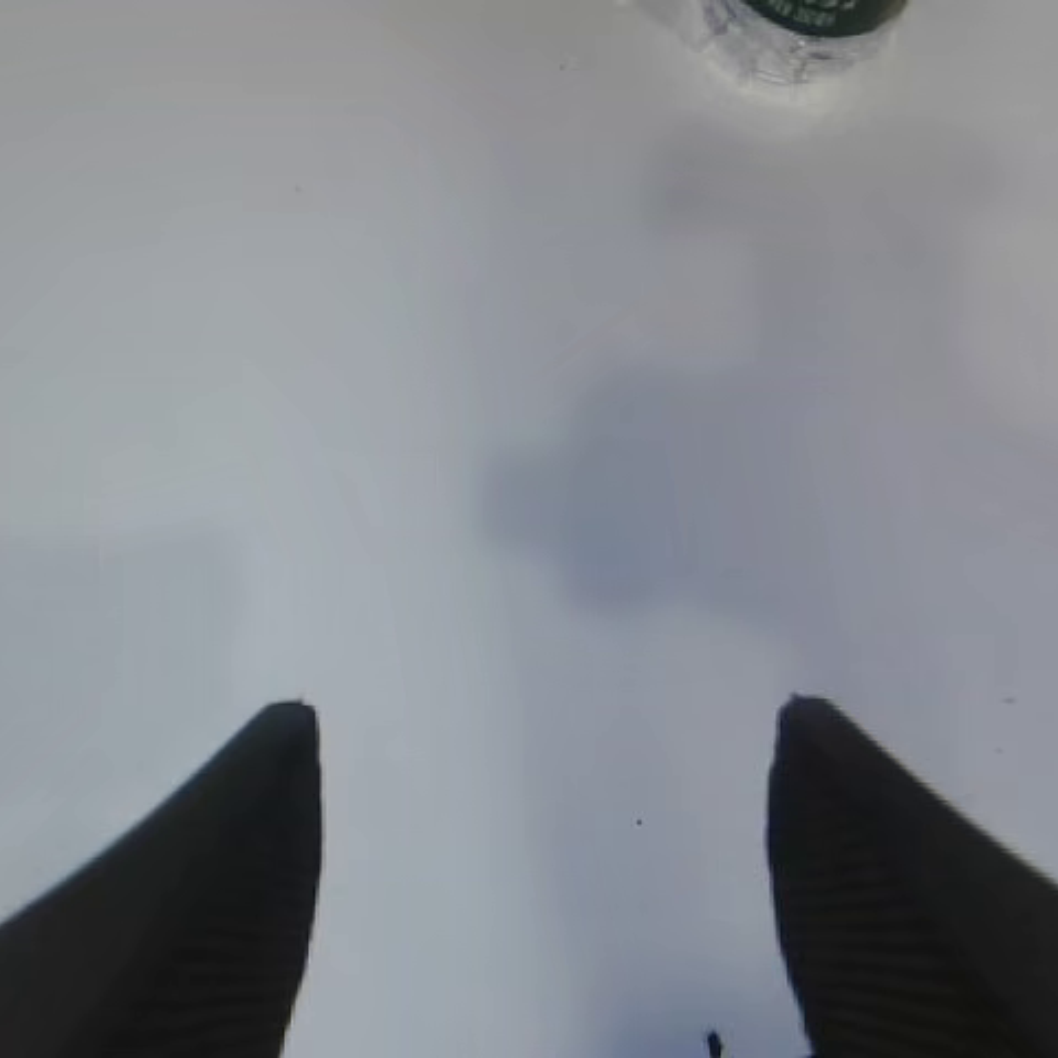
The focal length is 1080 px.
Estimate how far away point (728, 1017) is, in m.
0.273
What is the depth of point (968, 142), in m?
0.328
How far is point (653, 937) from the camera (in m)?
0.275
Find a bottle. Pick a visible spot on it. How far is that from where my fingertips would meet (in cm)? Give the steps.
Where the fingertips would meet: at (545, 779), depth ≈ 12.0 cm
Bottle: at (792, 42), depth ≈ 30.3 cm
Forward = object depth - fingertip depth = 30.3 - 12.0 = 18.3 cm
Right of the fingertips ≈ 7.2 cm
Down from the fingertips ≈ -15.7 cm
Distance = √(forward² + right² + down²) = √(18.3² + 7.2² + (-15.7)²) = 25.2 cm
